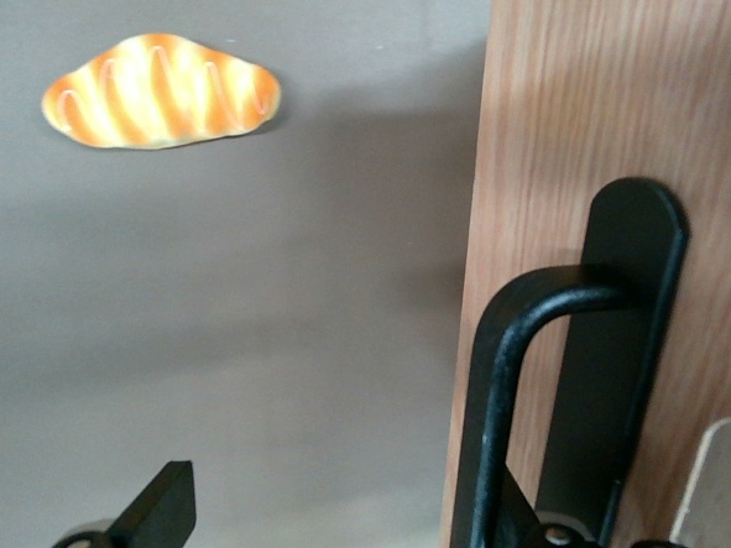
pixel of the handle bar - 500,408
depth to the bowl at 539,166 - not found
